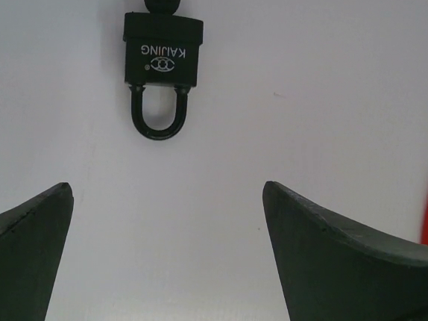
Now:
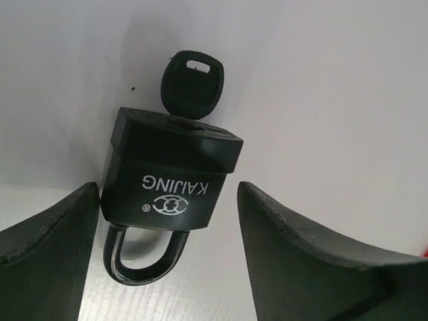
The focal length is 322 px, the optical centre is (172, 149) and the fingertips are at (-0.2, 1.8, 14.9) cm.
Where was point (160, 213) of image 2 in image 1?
[157, 70]
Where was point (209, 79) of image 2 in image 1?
out of view
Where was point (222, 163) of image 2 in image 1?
[192, 36]
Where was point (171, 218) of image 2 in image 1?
[165, 75]
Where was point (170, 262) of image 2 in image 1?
[180, 120]
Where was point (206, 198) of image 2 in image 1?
[187, 61]
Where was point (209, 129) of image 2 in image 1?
[179, 17]
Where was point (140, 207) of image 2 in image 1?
[143, 67]
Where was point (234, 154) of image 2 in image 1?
[199, 31]
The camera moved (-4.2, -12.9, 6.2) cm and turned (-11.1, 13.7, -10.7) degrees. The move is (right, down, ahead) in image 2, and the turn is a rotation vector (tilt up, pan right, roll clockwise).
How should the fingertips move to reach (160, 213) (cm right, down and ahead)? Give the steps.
Match in image 1: (157, 70)
Lens distortion: small
Corrected for the turn = (157, 70) rotated by (11.1, -13.7, 10.7) degrees = (97, -14)
Disparity in y = -14 − 213 = -227 px
Pixels from centre = -14 − 149 = -163 px
Depth = (focal length × move down − pixels from centre × move ahead) / disparity = (322 × (-12.9) − (-163) × 6.2) / (-227) = (-4153.8 − (-1010.6)) / (-227) = -3143.2 / (-227) = 13.8 cm
Right of the camera = (x − centre x) × depth / focal length = (160 − 172) × 13.8 / 322 = -0.5 cm
Down from the camera = (y − centre y) × depth / focal length = (213 − 149) × 13.8 / 322 = 2.7 cm
From the fingertips = (right, down, depth) − fingertips = (-0.5, 2.7, 13.8) − (-0.2, 1.8, 14.9) = (-0.3, 0.9, -1.1) cm
If I closed now, would that point be between the fingertips? yes
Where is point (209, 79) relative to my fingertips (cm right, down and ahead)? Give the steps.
Match in image 1: out of view, so can't triangulate
Depth ≈ 13.4 cm
Right of the camera = (x − centre x) × depth / focal length = (209 − 172) × 13.4 / 322 = 1.5 cm
Down from the camera = (y − centre y) × depth / focal length = (79 − 149) × 13.4 / 322 = -2.9 cm
From the fingertips = (right, down, depth) − fingertips = (1.5, -2.9, 13.4) − (-0.2, 1.8, 14.9) = (1.7, -4.7, -1.5) cm
If I closed now, would that point be between the fingertips? no
